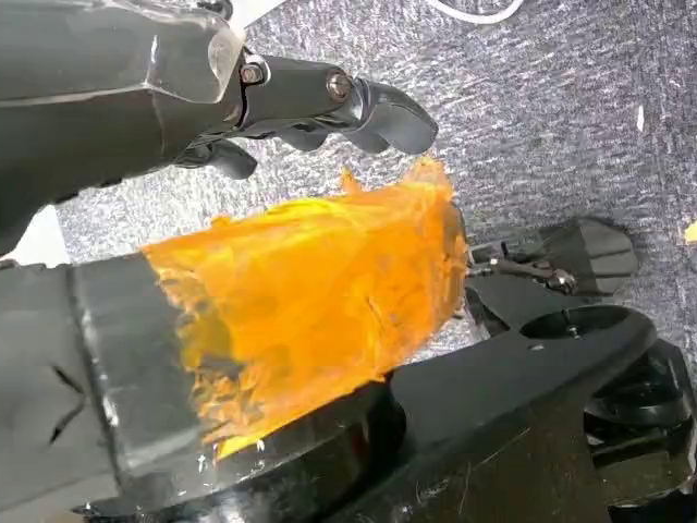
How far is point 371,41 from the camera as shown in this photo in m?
0.59

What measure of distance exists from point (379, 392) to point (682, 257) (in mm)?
467

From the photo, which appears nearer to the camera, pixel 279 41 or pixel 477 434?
pixel 477 434

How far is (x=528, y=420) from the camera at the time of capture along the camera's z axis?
0.454ft

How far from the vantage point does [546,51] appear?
501mm

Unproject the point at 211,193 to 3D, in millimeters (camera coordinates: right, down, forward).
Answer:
(-229, -114, 775)

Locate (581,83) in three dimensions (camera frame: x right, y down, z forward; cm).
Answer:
(23.0, -17.8, 49.1)

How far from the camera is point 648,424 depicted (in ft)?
0.57

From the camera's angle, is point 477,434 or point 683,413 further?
point 683,413

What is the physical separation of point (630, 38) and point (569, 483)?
0.47 meters

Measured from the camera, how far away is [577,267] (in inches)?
20.04

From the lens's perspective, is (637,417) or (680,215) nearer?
(637,417)

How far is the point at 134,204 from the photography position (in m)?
0.88

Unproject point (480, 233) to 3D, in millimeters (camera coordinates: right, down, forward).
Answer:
(153, -32, 570)

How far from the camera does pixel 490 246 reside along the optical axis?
542 mm

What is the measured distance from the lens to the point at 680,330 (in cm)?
48.9

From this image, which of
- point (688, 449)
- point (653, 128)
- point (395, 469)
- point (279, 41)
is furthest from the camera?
point (279, 41)

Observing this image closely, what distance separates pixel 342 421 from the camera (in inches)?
4.46

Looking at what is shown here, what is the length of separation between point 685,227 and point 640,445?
1.269 feet

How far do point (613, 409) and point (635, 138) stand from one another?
38.2cm

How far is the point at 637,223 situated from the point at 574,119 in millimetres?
121

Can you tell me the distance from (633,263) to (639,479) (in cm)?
38.4

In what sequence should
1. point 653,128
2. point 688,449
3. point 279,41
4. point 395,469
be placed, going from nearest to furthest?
point 395,469, point 688,449, point 653,128, point 279,41
